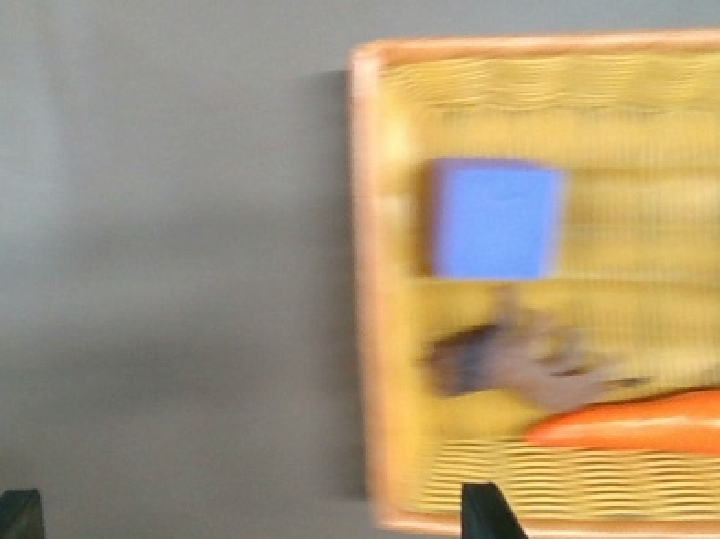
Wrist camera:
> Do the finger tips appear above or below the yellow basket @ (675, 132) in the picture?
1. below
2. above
1. below
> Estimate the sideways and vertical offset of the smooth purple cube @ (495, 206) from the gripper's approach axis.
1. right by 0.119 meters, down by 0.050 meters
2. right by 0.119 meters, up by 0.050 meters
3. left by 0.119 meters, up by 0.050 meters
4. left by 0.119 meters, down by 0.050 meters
2. right by 0.119 meters, up by 0.050 meters
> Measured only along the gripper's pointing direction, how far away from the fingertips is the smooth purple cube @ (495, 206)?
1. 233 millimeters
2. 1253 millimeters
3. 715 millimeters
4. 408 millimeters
1. 233 millimeters
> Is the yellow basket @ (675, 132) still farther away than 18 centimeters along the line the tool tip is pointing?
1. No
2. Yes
2. Yes
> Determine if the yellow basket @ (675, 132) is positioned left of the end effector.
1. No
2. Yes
1. No
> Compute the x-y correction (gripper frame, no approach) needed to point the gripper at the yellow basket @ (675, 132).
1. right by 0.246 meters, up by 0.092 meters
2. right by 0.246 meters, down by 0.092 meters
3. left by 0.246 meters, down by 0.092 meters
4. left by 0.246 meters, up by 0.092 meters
1. right by 0.246 meters, up by 0.092 meters
